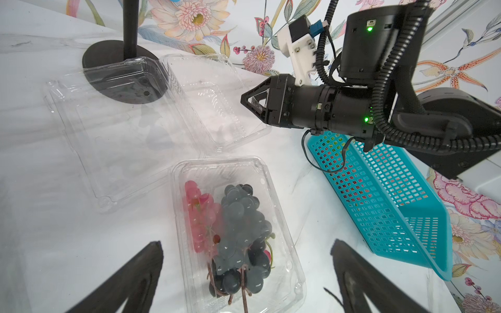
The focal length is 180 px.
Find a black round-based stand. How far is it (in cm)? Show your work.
Location: (129, 84)
Edge pixels: (84, 69), (144, 48)
Size in the image = √((144 - 84)² + (69 - 48)²) = 64 px
Real size ≈ 9.4 cm
Depth = focal length × real size / size in the image = 180 × 9.4 / 64 = 26.4 cm
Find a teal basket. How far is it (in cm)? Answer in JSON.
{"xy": [399, 214], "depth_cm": 29.5}
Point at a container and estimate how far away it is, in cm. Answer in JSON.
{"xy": [286, 291], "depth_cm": 25.0}
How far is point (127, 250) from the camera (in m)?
0.185
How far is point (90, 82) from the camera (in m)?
0.241
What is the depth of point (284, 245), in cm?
28.3
